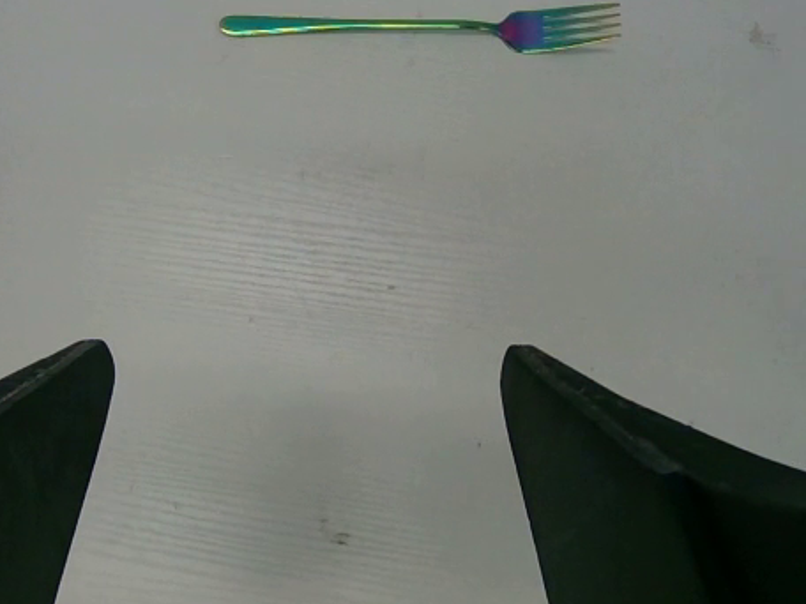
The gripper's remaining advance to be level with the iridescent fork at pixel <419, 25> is 26.2 centimeters.
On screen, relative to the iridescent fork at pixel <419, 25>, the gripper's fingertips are lower.
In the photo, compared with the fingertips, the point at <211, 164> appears higher.
